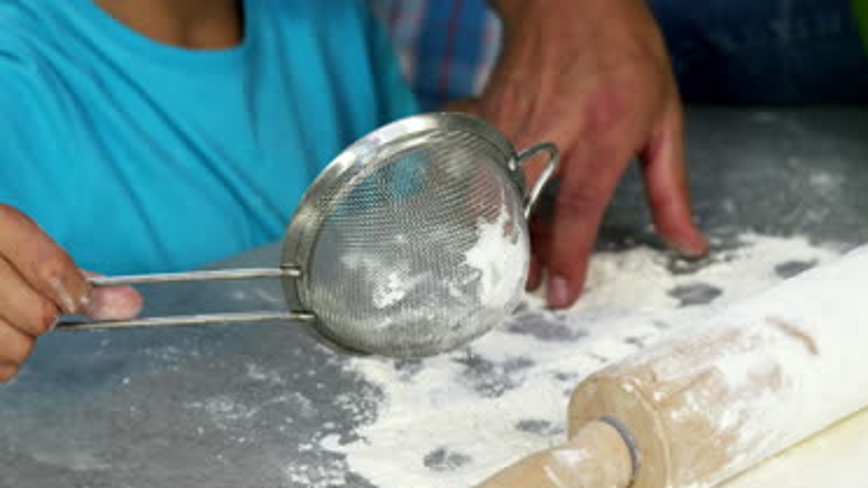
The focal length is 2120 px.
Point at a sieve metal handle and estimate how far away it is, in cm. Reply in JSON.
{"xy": [190, 318], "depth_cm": 86.6}
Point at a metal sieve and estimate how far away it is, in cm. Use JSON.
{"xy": [395, 244], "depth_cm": 91.6}
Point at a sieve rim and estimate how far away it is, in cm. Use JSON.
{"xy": [351, 162], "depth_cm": 89.5}
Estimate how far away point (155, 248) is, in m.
1.16
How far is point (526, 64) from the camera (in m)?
1.07
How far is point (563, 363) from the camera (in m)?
0.96
